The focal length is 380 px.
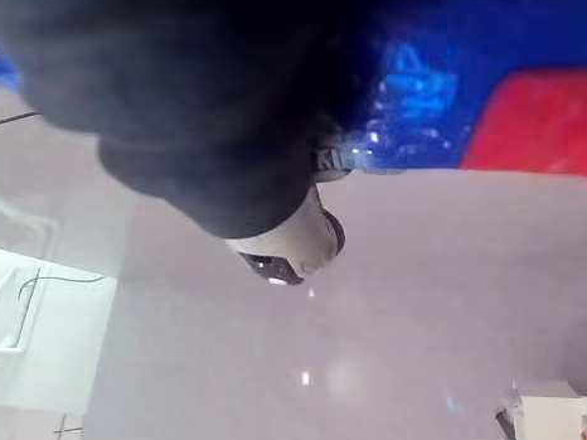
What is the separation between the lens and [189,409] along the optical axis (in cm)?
149.0

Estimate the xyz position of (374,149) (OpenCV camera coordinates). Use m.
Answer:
(0.019, -0.017, 0.087)

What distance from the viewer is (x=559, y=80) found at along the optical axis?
2.26 inches

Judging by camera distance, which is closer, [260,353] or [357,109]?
[357,109]

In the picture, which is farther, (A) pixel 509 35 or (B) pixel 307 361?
(B) pixel 307 361

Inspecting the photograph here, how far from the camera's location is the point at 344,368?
1419mm

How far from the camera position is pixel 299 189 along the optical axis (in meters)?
0.09

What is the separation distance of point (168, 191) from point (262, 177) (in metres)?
0.02

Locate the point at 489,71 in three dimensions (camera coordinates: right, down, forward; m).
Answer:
(0.034, -0.026, 0.063)

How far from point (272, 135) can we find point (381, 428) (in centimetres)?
151.5

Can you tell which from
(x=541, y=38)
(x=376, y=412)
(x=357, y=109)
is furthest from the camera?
(x=376, y=412)

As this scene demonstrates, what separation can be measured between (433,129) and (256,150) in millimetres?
39

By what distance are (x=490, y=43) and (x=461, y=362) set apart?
148.2cm

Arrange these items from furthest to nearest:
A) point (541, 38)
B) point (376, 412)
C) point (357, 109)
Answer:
point (376, 412) > point (357, 109) > point (541, 38)

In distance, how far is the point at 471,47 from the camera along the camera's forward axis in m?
0.06

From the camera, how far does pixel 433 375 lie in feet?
4.40

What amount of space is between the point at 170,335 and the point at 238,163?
1651 mm

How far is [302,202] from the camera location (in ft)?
0.31

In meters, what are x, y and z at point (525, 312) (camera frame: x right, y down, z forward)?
(0.802, 0.317, 1.277)

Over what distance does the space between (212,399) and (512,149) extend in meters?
1.61

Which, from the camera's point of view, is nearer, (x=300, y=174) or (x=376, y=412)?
(x=300, y=174)

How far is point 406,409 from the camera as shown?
1343 millimetres

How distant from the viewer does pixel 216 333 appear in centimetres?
154.3
